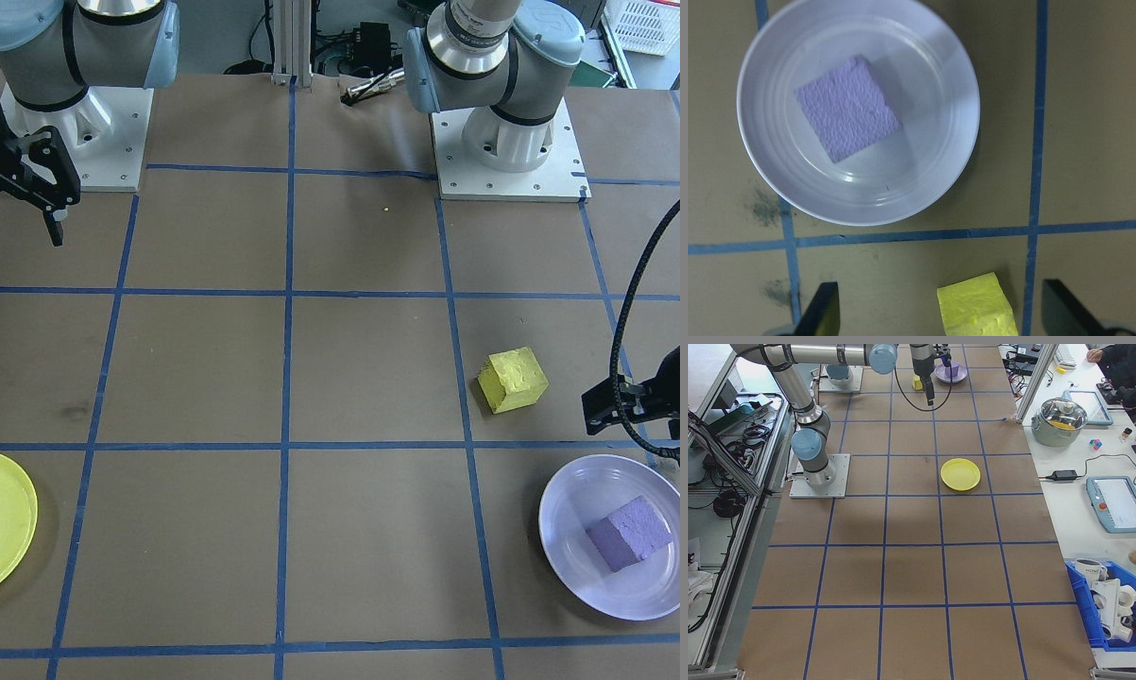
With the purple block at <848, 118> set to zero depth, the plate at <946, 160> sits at 6.4 centimeters.
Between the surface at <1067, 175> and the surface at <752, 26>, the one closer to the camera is the surface at <752, 26>.
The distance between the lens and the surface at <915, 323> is 34.9 centimeters.
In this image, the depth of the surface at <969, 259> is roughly 33.5 centimeters.
